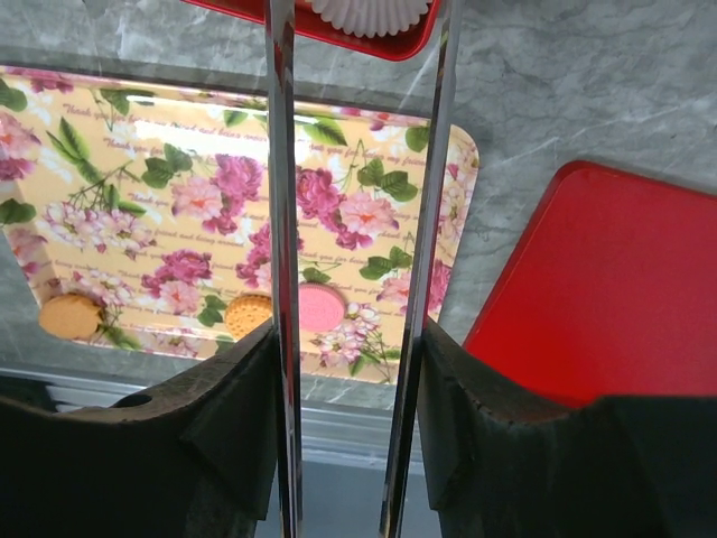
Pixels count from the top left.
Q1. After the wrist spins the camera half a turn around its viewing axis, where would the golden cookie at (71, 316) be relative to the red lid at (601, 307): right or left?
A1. right

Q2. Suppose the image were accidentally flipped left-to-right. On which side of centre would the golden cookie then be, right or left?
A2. right

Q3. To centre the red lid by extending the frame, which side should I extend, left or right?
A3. right

